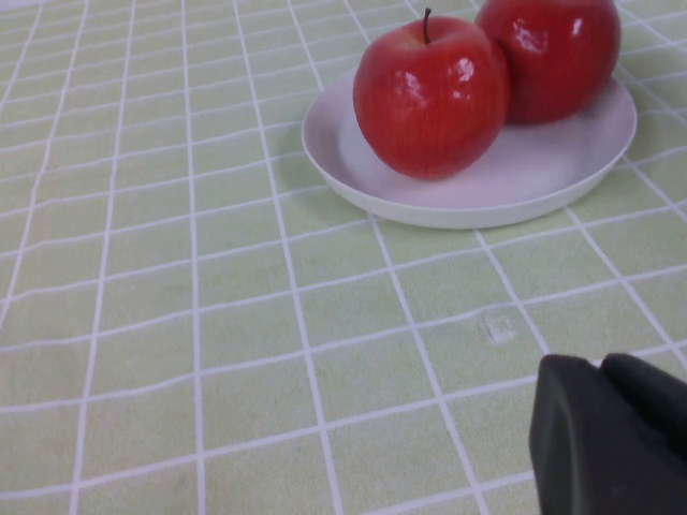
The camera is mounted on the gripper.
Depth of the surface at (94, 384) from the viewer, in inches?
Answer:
11.3 in
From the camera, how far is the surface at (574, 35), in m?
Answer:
0.332 m
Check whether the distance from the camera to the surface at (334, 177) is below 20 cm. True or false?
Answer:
false
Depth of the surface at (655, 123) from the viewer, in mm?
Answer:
372 mm
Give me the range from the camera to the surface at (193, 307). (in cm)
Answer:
31.4 cm
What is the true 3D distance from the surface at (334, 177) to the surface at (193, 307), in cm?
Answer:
10.3 cm
